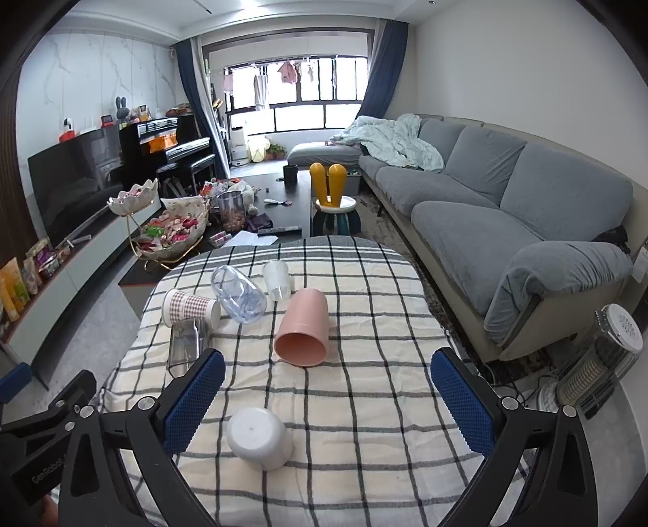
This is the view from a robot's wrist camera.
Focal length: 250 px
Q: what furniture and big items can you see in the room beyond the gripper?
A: there's a cloth-covered table, a grey sofa, a low dark table, a tv, a piano and a long tv cabinet.
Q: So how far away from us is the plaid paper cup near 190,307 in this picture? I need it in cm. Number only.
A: 36.1
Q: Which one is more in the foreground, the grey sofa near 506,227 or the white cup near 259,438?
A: white cup
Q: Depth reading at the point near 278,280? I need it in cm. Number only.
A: 44.0
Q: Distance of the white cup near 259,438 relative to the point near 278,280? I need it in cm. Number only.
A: 28.5
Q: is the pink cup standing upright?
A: no, it's lying on its side.
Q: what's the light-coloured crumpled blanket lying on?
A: the grey sofa
